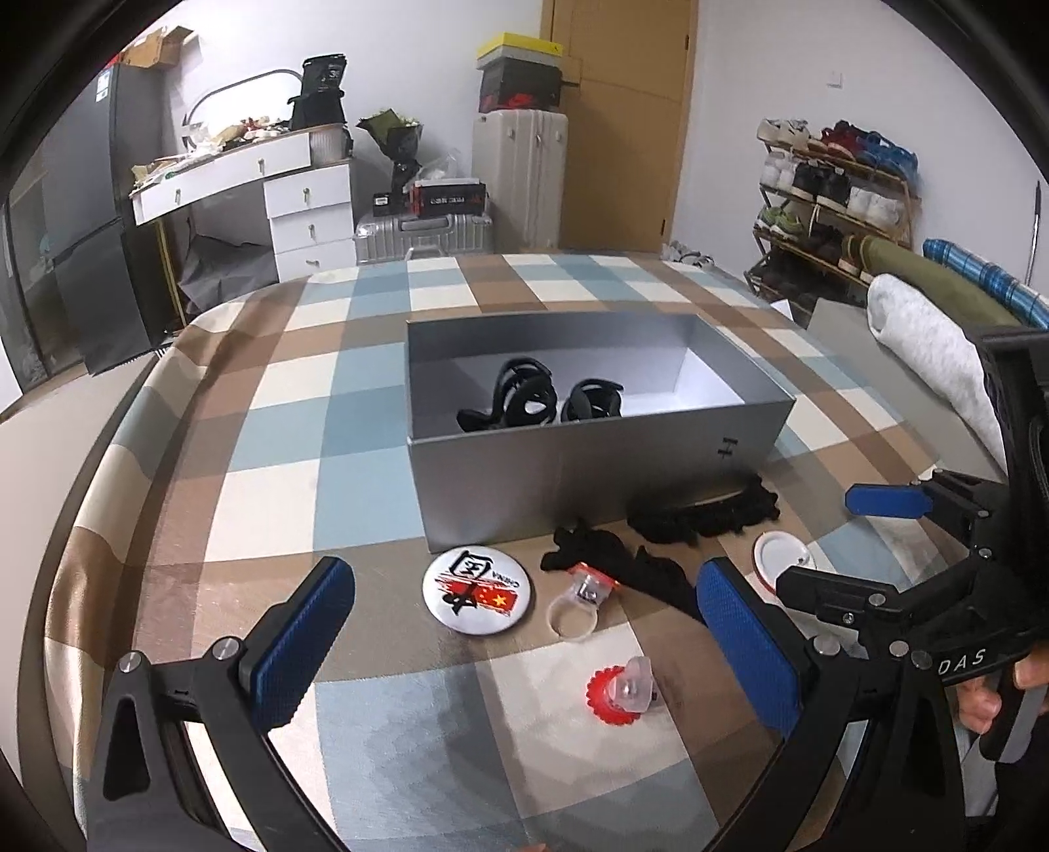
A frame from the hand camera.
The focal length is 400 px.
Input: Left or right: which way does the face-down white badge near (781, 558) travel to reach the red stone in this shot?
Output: left
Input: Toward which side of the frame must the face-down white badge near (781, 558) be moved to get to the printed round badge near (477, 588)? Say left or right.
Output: left
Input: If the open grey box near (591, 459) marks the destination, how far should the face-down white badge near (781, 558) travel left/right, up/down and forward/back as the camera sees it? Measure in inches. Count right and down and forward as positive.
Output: [-4.2, -2.1, -0.7]
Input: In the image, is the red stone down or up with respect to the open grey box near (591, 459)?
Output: down
